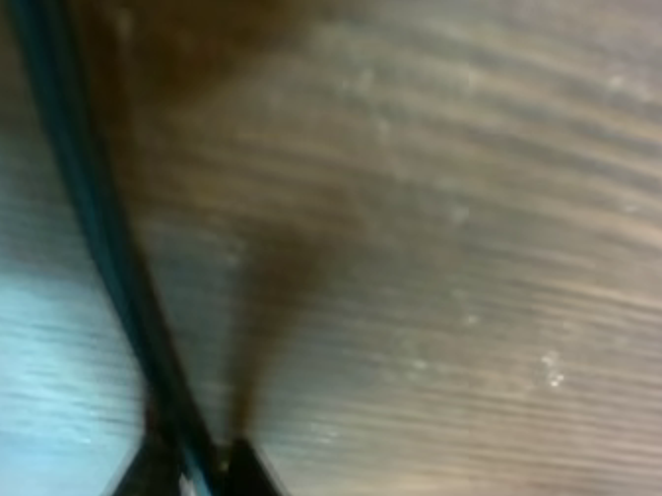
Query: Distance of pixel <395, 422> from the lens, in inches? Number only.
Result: 4.0
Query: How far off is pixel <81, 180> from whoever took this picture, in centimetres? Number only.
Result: 6.0
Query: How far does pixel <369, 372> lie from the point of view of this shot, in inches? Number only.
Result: 3.6
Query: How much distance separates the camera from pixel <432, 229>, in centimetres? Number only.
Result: 7.6
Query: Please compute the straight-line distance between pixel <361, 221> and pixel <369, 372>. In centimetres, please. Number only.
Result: 2.8
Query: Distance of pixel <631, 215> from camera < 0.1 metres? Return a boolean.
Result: True
